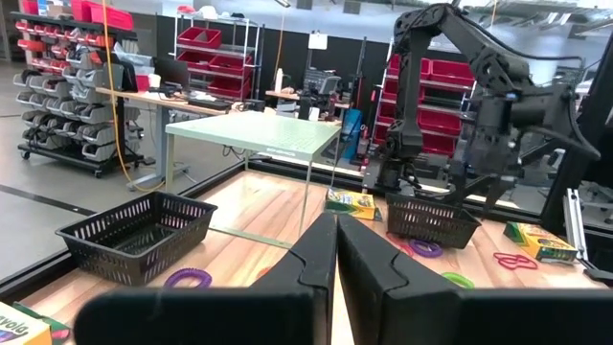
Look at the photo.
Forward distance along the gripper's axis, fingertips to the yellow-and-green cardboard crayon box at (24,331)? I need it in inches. Roughly 3.6 inches.
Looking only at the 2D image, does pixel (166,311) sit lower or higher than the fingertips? Lower.
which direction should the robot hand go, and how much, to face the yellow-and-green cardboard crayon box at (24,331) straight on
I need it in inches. 9.4 inches to the left and 5.8 inches down.
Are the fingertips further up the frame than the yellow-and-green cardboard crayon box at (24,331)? Yes.
